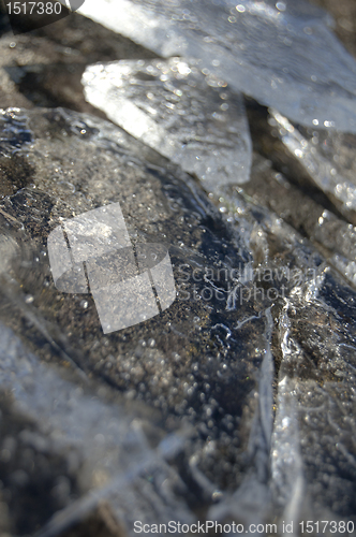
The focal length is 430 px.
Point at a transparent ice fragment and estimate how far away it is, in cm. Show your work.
Pixel: (177, 114)
Edge pixels: (89, 67), (250, 159)
Apparent size = sqrt((250 - 89)^2 + (159 - 67)^2) = 185 px
Physical size: about 8.0 cm
Depth = focal length * physical size / apparent size = 430 * 8.0 / 185 = 18.6 cm
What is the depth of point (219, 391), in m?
0.118
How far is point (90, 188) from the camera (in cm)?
15.0
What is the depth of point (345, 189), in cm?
18.5
